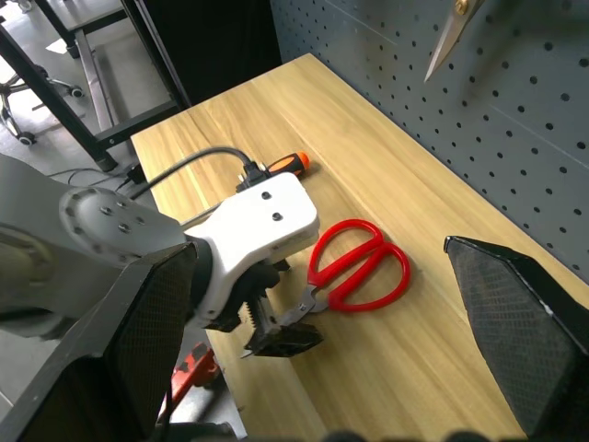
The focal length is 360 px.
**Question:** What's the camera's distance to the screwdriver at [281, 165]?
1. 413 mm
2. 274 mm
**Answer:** 1.

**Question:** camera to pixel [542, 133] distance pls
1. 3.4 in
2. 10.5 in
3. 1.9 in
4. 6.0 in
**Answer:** 2.

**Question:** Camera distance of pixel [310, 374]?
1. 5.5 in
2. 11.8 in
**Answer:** 2.

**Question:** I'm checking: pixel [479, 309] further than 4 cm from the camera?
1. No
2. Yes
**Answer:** 2.

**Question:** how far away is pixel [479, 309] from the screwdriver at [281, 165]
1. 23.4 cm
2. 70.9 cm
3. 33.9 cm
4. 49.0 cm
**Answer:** 3.

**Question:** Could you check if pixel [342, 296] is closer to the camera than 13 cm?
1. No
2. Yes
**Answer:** 1.

